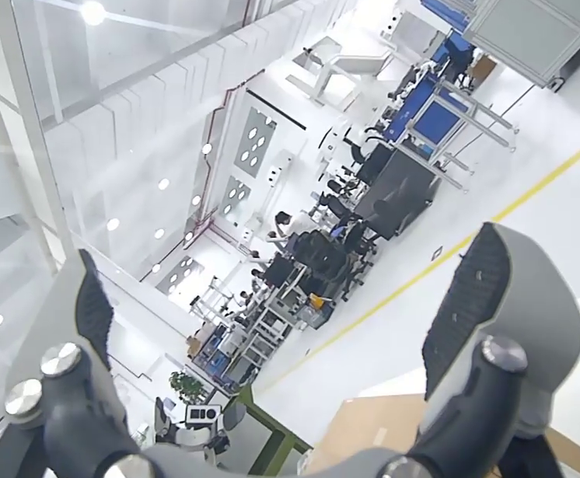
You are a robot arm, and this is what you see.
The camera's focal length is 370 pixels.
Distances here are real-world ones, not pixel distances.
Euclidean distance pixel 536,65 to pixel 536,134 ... 0.62 meters.
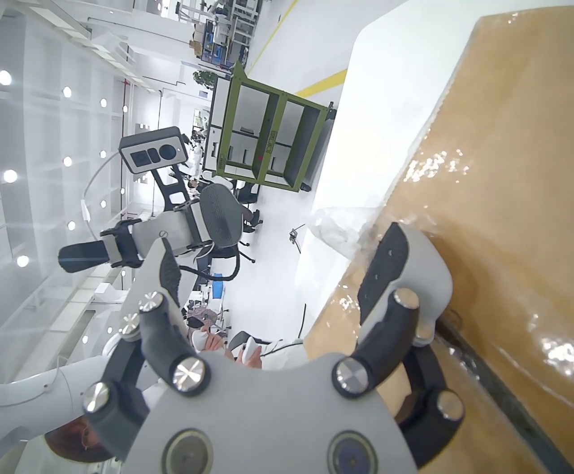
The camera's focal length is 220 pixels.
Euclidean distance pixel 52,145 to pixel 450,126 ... 6.10 meters.
